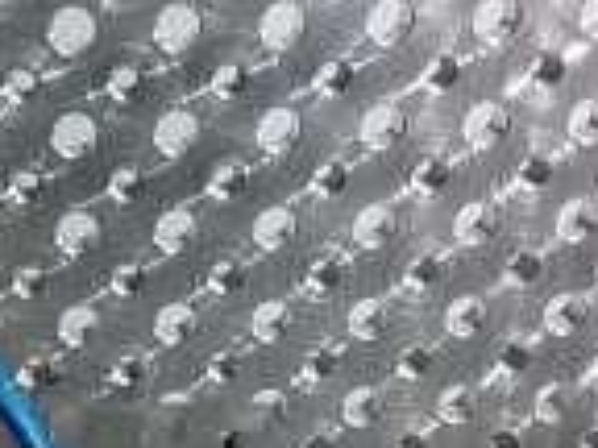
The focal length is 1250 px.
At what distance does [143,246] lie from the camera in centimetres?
25.2

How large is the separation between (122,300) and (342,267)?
0.045 meters

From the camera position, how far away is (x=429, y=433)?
0.902 feet

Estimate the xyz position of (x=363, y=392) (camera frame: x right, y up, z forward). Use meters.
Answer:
(0.014, -0.036, 0.270)

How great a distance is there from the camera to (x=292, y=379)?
266 mm

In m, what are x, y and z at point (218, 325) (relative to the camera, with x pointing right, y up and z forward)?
(-0.016, -0.021, 0.260)

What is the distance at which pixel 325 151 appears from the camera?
253mm

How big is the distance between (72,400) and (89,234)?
0.037 m

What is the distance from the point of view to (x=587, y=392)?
0.913 ft

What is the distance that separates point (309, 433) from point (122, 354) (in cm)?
4.4

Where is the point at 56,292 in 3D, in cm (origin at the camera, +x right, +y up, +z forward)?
(-4.9, -1.4, 25.1)

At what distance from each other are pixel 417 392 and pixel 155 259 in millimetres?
63

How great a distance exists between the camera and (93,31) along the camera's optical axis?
23.8cm

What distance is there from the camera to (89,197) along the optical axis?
24.7 centimetres

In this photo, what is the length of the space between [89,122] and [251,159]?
3.3cm

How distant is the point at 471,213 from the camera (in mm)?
263

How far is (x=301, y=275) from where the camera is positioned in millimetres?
260

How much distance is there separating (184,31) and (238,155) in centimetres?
2.7
